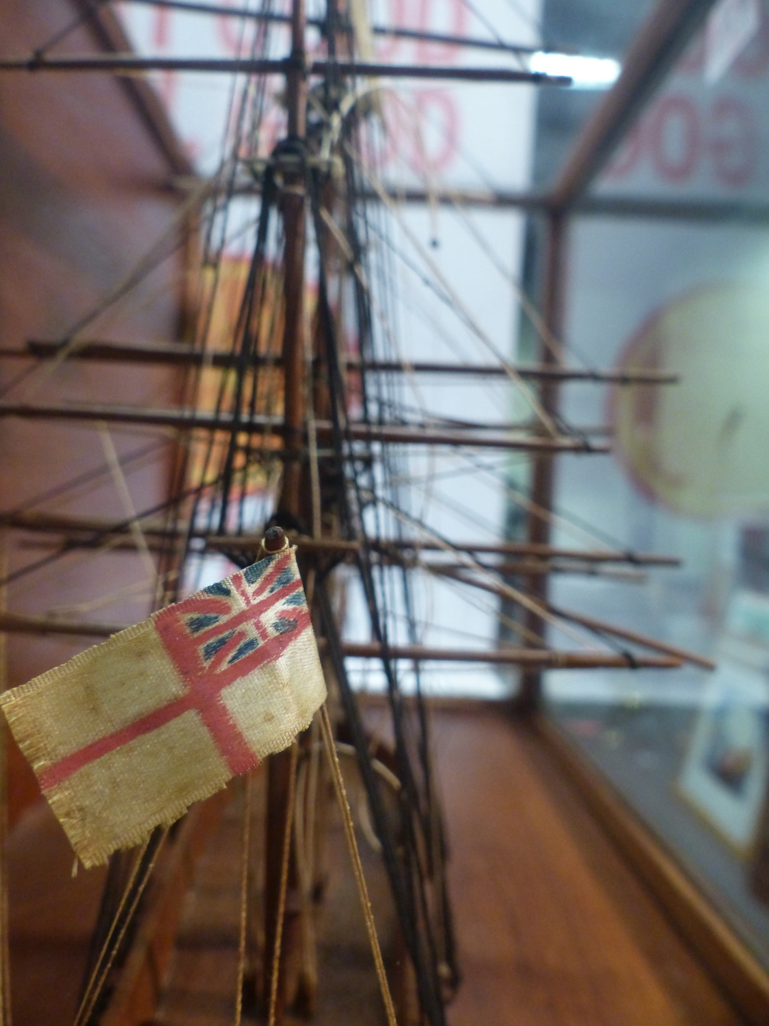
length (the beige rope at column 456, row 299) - 5.1 inches.
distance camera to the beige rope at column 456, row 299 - 11.7 inches.
